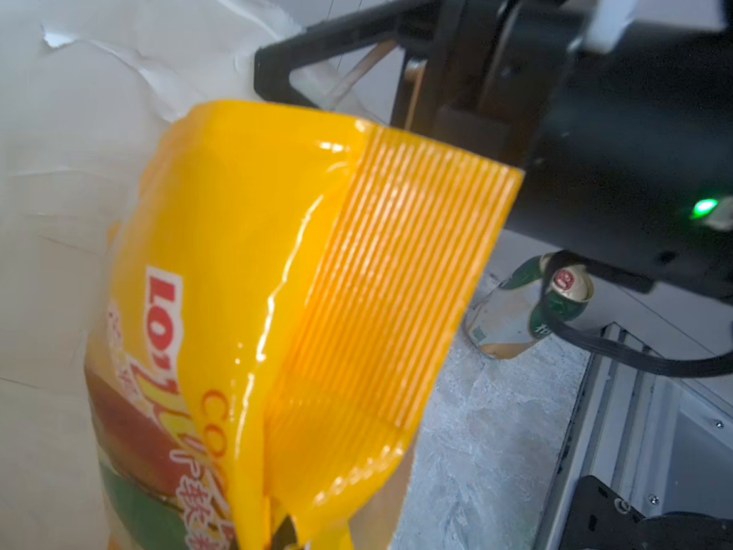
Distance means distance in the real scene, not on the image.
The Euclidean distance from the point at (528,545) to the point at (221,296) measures eighteen inches.
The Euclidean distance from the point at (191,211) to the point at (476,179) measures two inches.
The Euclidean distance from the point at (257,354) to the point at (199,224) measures one inch.
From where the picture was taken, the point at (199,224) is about three inches away.
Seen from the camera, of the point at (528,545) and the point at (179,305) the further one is the point at (528,545).
